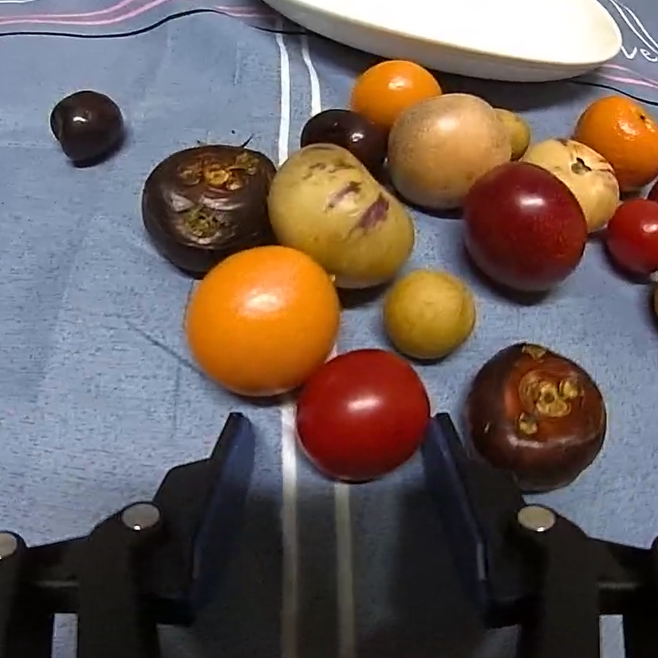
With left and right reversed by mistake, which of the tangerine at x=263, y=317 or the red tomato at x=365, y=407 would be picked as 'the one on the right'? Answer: the tangerine
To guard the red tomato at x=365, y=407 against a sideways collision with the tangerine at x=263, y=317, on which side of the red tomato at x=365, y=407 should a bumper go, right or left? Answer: left
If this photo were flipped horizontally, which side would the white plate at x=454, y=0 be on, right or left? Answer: left
